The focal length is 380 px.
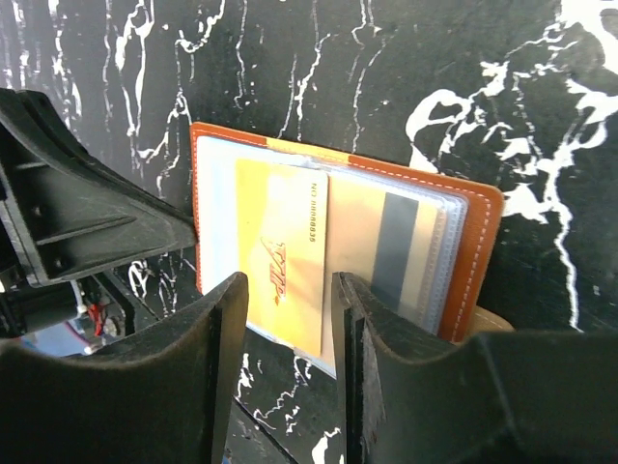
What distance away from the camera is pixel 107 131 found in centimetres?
28.2

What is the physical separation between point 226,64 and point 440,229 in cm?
13.0

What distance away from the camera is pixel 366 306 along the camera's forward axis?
0.335 feet

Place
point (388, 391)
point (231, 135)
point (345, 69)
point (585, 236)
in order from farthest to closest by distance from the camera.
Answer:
point (231, 135) → point (345, 69) → point (585, 236) → point (388, 391)

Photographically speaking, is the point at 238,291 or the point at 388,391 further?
the point at 238,291

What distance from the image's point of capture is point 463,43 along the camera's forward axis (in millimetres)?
114

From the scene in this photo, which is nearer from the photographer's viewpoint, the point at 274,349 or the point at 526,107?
the point at 526,107

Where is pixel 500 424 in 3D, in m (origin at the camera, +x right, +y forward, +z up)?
(0.016, 0.032, -0.016)

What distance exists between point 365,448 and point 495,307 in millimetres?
72

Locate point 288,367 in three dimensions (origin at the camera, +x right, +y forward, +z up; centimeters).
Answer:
(-1.2, 20.9, -7.3)

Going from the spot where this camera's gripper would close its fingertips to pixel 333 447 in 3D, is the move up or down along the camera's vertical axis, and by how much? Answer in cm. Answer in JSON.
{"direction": "down", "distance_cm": 9.5}

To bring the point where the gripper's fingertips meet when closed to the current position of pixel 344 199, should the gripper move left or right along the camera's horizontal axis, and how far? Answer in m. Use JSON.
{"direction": "right", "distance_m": 0.021}

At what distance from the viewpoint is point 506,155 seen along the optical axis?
11.4 cm

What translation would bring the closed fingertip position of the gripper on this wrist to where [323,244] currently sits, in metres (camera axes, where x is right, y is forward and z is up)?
(0.014, 0.008, 0.013)

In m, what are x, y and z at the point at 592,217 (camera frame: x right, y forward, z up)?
(0.078, 0.104, 0.005)

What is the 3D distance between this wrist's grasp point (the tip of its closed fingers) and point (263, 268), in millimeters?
38

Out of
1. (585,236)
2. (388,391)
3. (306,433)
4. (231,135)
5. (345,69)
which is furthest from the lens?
(306,433)

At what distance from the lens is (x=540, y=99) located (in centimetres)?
10.5

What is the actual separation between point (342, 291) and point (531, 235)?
60 millimetres

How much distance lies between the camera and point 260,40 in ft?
0.543

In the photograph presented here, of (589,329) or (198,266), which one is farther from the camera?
(198,266)

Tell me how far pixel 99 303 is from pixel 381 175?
342 millimetres

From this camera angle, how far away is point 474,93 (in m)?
0.116

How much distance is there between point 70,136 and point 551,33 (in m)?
0.233

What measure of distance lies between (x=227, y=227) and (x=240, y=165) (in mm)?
35

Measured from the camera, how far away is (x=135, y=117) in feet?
0.819

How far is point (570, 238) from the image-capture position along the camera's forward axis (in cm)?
10.9
